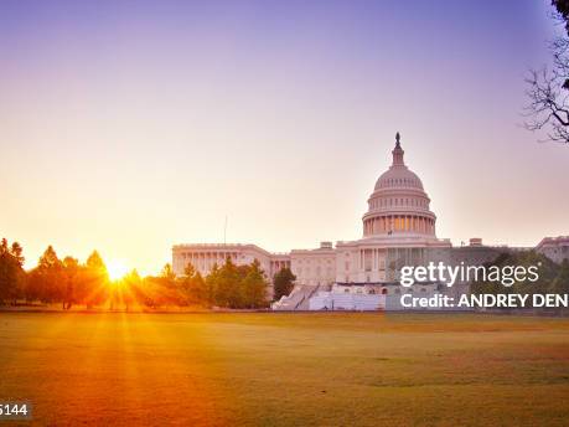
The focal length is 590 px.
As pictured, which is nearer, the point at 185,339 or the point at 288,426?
the point at 288,426

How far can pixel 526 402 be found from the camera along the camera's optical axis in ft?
41.1

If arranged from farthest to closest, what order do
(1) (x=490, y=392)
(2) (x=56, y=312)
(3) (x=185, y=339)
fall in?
(2) (x=56, y=312) > (3) (x=185, y=339) > (1) (x=490, y=392)

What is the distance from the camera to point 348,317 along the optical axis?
225 feet

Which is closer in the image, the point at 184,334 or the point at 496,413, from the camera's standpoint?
the point at 496,413

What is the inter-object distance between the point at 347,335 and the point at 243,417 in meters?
24.7

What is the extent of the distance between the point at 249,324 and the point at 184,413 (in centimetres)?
3735

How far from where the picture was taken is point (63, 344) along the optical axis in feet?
81.4

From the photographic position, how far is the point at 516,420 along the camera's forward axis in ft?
35.9

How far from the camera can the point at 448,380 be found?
15579 millimetres

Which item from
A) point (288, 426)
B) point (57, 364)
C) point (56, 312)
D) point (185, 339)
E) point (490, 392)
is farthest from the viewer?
point (56, 312)

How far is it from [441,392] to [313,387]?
3020 millimetres

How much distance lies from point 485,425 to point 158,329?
1165 inches

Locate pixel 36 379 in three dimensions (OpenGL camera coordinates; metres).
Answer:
(-6.11, -4.09, -15.06)

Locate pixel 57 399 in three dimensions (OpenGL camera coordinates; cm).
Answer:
(-469, -385, -1262)

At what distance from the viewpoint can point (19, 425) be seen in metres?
10.5

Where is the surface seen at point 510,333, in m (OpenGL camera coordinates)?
(15.40, -8.17, -39.80)

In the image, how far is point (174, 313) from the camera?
71.3 m

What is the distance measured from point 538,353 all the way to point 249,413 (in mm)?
15923

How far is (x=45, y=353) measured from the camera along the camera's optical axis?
69.3 feet

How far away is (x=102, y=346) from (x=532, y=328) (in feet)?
119

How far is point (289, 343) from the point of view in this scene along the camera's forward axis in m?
27.9
